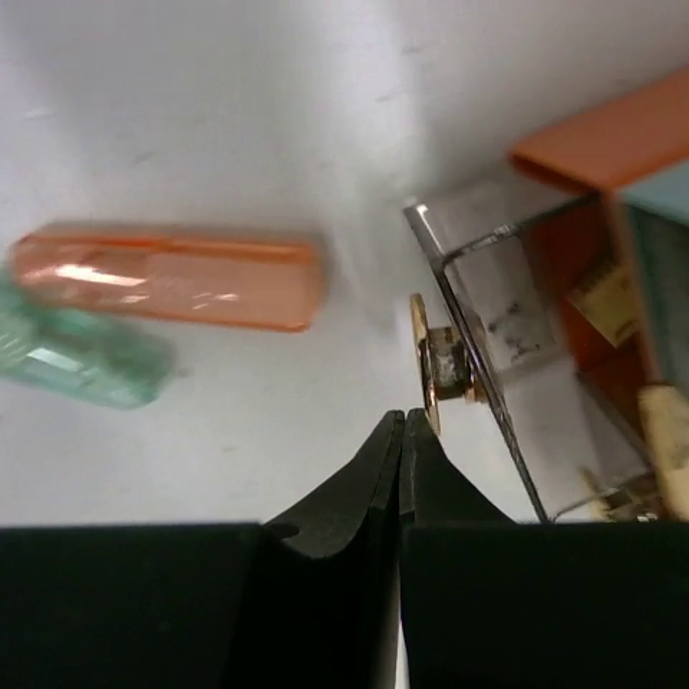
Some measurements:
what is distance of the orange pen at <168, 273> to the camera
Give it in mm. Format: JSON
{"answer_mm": 161}

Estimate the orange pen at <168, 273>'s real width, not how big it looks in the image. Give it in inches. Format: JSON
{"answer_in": 1.1}

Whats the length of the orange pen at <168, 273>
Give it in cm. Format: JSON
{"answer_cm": 8.8}

